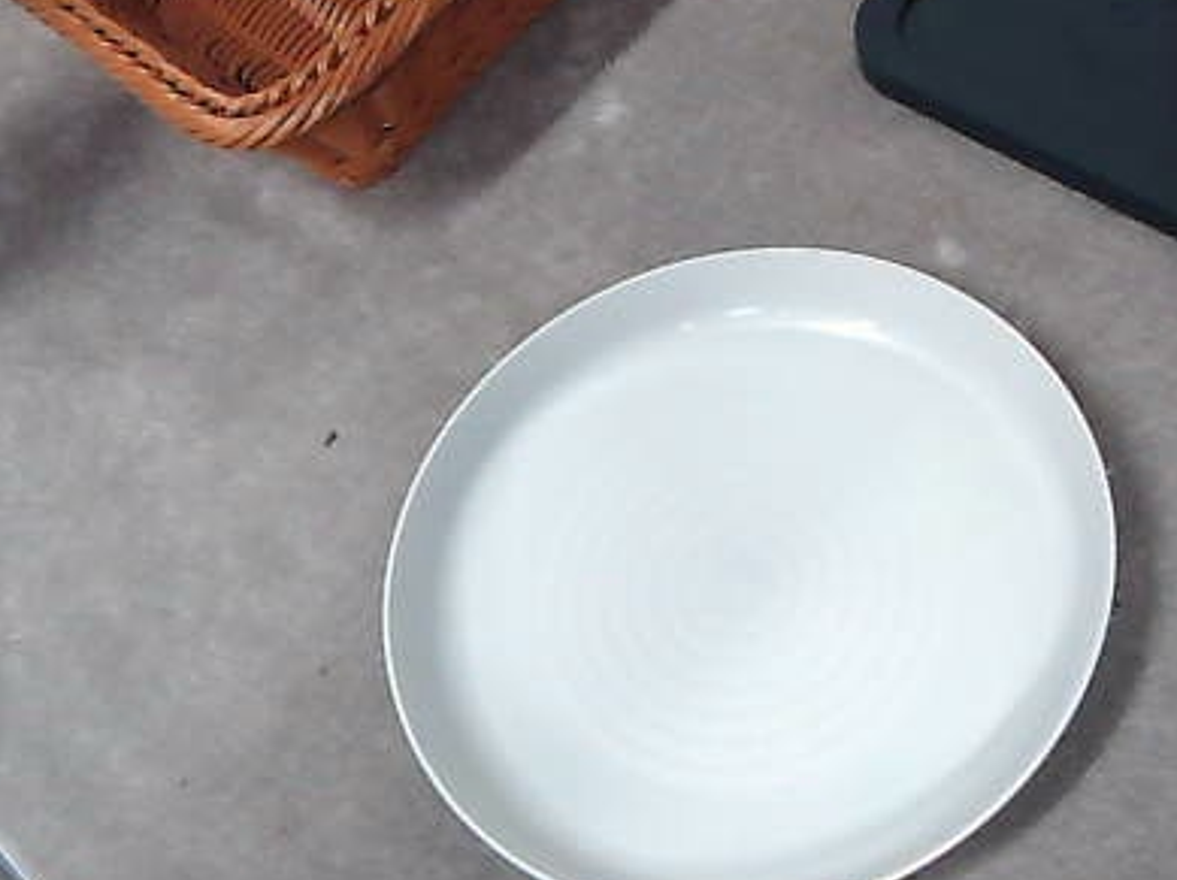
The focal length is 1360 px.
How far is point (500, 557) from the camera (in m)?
0.378
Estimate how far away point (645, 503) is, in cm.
37.2
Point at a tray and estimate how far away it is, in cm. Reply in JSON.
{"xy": [1124, 89], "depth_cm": 37.9}
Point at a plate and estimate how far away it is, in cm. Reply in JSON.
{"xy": [751, 582], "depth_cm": 35.5}
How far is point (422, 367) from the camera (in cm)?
41.8
